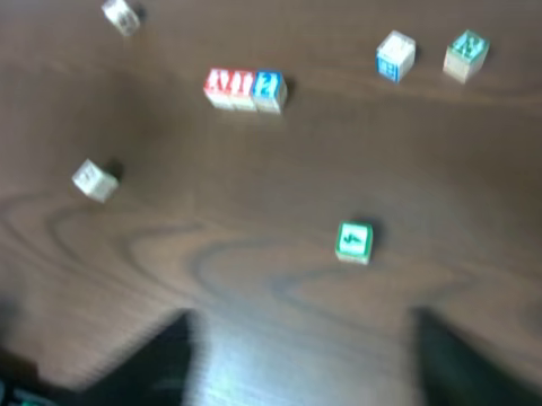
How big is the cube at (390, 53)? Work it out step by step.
True size ≈ 4.0 cm
Endpoints: (378, 47), (411, 64)
Apparent size = √((411 - 378)² + (64 - 47)²) = 37 px
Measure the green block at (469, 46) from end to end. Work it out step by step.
True size ≈ 3.1 cm
Endpoints: (458, 38), (483, 56)
Apparent size = √((483 - 458)² + (56 - 38)²) = 31 px
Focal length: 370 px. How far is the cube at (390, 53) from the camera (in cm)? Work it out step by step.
Distance from the camera = focal length × true size / apparent size = 370 × 4.0 / 37 = 40.0 cm
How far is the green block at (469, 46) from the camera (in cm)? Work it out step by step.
Distance from the camera = focal length × true size / apparent size = 370 × 3.1 / 31 = 37.0 cm
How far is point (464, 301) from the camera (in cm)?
32.6
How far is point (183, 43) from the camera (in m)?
0.495
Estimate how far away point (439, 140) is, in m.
0.376
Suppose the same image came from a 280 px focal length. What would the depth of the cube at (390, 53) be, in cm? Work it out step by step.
Distance from the camera = focal length × true size / apparent size = 280 × 4.0 / 37 = 30.3 cm
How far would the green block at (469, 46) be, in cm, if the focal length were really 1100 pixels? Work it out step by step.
Distance from the camera = focal length × true size / apparent size = 1100 × 3.1 / 31 = 110.0 cm
